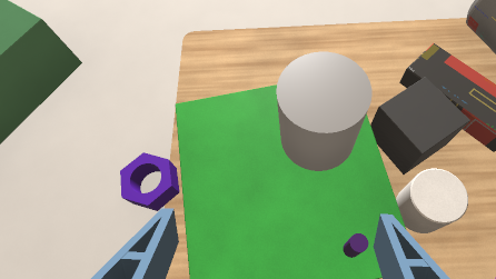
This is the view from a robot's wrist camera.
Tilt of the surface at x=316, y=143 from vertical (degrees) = 0°
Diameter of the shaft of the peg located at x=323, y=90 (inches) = 2 in
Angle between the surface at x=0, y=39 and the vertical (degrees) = 90°
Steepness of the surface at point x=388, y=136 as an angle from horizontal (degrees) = 90°
